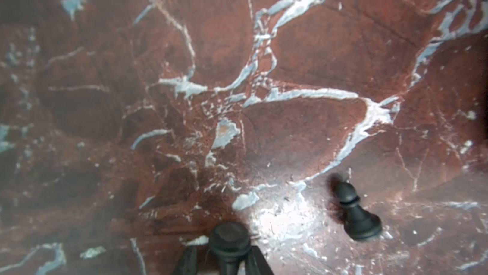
**Question:** which way in the cam pic up or down so the jaws face the black pawn
A) up
B) down
**Answer:** A

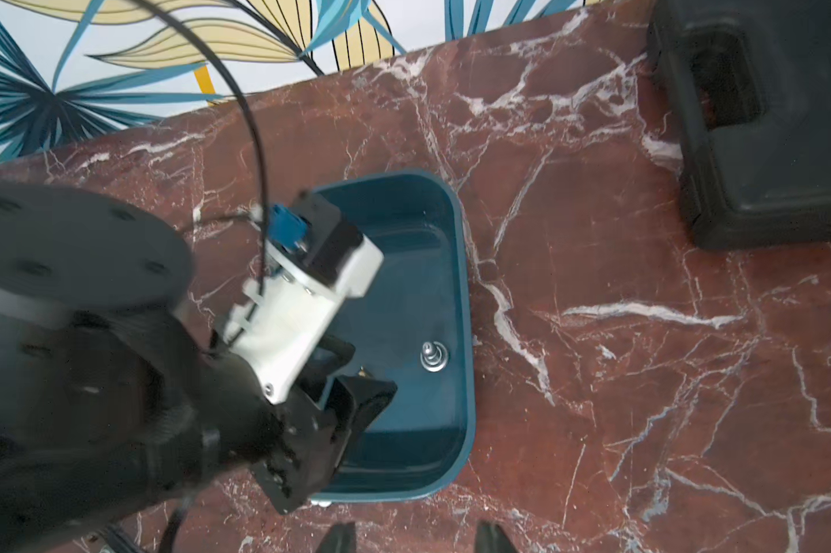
**Question:** which way in the cam pic up or down so the jaws face the flat black hard case near (826, 112)
A) down
B) up
**Answer:** B

